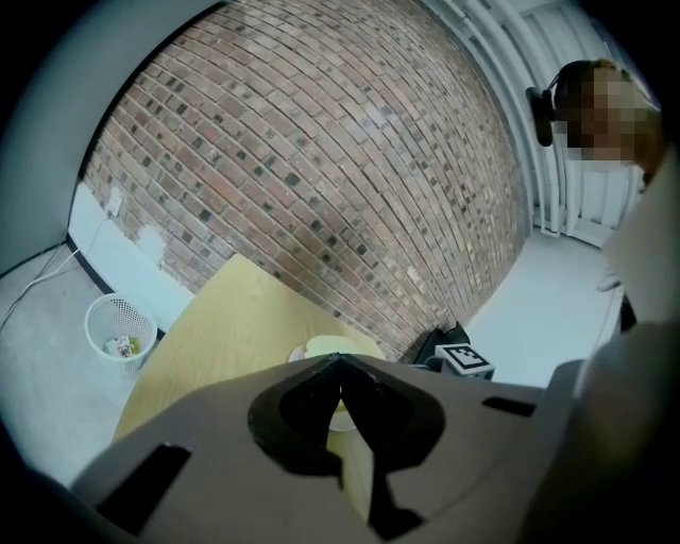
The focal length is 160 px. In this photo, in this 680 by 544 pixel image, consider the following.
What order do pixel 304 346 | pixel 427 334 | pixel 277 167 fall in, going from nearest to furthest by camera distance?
pixel 304 346 → pixel 277 167 → pixel 427 334

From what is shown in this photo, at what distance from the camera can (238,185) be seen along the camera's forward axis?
0.471 metres

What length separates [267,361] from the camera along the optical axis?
204 mm

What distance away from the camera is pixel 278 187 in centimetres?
51.3

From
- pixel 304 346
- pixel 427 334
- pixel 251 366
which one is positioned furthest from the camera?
pixel 427 334

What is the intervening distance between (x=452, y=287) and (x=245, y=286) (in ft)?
3.875

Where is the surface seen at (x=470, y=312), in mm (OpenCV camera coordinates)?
(1194, 365, 1206)

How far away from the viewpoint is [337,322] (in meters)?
0.539

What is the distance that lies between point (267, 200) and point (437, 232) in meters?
0.819

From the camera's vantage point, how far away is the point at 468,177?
687mm

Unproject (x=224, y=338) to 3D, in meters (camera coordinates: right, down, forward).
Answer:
(-0.153, 0.087, 0.179)

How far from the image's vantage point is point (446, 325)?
115.3 cm

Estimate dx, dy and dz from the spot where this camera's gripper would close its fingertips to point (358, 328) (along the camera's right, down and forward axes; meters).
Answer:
(0.099, 0.263, 0.764)

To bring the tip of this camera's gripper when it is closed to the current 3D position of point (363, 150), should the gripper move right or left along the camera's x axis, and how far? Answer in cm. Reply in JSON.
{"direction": "right", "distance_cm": 8.6}

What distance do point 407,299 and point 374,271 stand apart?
0.311 m

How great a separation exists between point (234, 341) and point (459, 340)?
1401mm

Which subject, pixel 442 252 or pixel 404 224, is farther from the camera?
pixel 442 252

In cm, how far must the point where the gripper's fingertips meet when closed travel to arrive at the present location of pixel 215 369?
15.9

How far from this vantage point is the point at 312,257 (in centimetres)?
64.7

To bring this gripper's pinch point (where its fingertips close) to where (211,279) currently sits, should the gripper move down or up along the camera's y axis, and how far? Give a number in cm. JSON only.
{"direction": "up", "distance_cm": 4.1}

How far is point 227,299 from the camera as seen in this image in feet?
0.784

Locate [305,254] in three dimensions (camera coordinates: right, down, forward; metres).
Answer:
(-0.138, -0.076, 0.635)

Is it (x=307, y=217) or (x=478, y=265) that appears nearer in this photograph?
(x=307, y=217)

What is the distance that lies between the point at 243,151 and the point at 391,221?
64.6 centimetres

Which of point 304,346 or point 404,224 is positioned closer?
point 304,346

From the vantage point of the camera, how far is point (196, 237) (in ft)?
1.604

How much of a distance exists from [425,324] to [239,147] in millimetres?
1414
